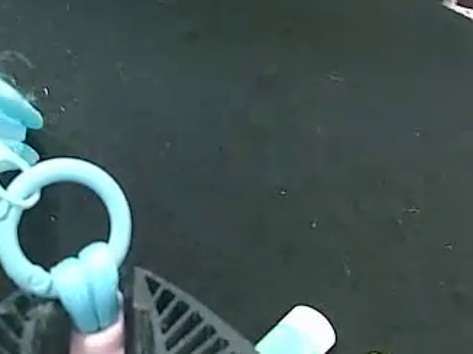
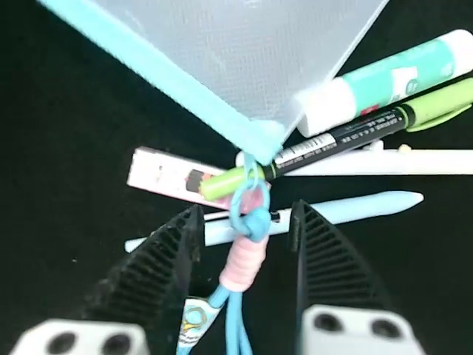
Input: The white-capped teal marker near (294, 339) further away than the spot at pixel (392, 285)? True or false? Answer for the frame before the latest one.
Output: False.
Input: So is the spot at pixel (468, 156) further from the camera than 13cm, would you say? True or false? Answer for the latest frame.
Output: True.
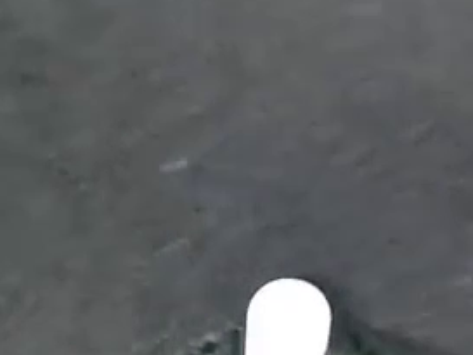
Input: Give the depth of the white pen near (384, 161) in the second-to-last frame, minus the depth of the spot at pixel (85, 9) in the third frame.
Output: 6cm.
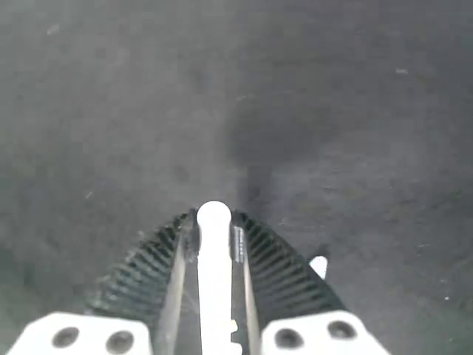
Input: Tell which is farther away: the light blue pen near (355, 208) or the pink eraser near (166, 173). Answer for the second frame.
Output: The light blue pen.
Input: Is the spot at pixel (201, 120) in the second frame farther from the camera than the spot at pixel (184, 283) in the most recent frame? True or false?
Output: False.
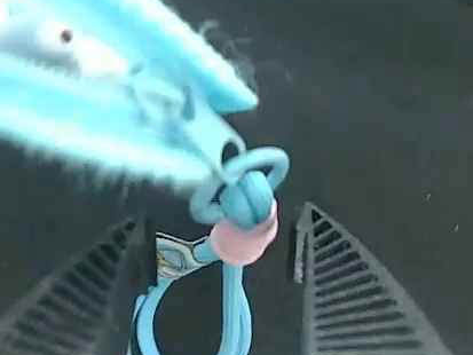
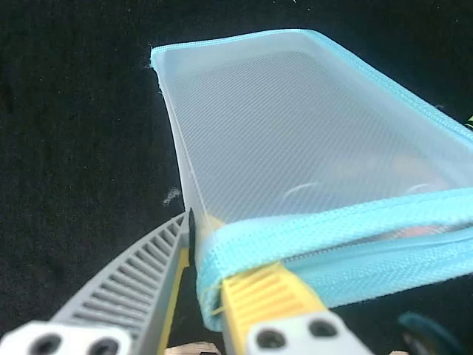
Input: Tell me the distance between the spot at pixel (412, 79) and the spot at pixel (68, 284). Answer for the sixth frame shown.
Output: 33cm.
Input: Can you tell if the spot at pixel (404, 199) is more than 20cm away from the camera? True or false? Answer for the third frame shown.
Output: False.
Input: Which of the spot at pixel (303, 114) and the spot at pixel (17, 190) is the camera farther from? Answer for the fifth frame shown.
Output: The spot at pixel (303, 114).
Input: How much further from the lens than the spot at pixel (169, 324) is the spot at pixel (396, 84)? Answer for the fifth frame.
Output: 11cm.
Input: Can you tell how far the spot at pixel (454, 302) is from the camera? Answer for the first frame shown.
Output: 28cm.
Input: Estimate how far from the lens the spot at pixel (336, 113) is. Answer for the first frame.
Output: 32cm.
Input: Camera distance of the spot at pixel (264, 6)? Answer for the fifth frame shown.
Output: 34cm.
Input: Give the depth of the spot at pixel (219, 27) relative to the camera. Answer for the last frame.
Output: 26cm.
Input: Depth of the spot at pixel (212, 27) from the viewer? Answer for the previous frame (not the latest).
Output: 31cm.
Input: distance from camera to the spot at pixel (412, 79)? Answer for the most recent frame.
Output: 28cm.
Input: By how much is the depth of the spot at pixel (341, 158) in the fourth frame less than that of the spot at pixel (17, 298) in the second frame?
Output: 2cm.
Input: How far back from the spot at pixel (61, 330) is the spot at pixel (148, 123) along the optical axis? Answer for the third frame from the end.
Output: 6cm.
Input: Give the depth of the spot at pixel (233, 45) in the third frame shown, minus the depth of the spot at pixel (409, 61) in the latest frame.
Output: -17cm.
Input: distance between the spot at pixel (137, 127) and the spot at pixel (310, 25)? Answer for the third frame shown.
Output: 3cm.
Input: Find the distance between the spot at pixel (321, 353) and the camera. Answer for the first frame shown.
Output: 24cm.
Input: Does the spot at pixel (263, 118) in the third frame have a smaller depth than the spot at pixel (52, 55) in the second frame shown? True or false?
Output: True.
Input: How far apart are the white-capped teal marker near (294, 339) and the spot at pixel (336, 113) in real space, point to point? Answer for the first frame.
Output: 12cm.
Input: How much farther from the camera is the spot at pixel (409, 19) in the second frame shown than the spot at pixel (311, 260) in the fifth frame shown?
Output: 4cm.
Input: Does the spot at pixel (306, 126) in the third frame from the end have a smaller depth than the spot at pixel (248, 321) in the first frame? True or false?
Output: True.
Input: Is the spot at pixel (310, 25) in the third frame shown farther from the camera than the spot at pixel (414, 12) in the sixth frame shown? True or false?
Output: False.
